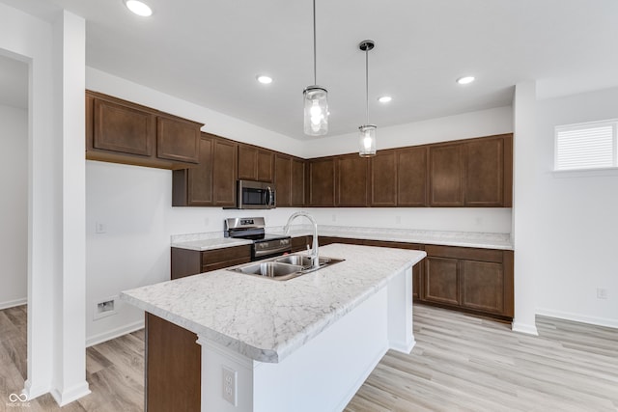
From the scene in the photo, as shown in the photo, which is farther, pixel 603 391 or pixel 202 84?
pixel 202 84

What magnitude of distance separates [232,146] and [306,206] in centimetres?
204

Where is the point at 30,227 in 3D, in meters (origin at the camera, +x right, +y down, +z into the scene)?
(-1.98, 0.15, 1.99)

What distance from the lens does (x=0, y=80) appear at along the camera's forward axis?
9.84ft

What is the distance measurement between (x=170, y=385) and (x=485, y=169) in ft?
12.8

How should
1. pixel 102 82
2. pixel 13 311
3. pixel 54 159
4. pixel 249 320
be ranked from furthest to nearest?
1. pixel 13 311
2. pixel 102 82
3. pixel 54 159
4. pixel 249 320

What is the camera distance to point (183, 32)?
7.12 feet

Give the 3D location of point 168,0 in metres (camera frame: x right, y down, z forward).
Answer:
(-0.92, -1.35, 1.83)

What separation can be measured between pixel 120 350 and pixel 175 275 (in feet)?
2.92

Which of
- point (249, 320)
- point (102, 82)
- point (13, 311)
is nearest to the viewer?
point (249, 320)

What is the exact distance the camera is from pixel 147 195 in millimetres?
3193

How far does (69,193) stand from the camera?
6.53 feet

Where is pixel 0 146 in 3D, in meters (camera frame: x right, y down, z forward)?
(-4.12, -0.80, 3.74)

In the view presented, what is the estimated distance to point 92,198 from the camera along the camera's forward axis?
2.76m

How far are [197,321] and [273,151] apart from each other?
3.66m

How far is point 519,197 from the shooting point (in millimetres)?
3100

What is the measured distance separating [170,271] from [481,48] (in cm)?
394

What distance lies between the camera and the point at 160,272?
3.31m

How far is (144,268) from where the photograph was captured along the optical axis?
317 centimetres

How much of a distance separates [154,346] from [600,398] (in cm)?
301

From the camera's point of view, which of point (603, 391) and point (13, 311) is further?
point (13, 311)

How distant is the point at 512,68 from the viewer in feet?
8.89

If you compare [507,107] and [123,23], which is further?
[507,107]
